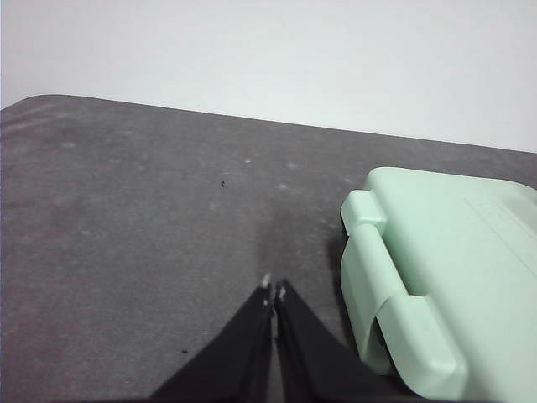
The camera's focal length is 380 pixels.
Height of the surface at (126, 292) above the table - 0.0 centimeters
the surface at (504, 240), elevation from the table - 8.9 centimeters
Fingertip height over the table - 13.1 centimeters
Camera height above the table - 21.7 centimeters
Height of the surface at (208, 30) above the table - 13.7 centimeters
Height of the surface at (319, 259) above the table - 0.0 centimeters
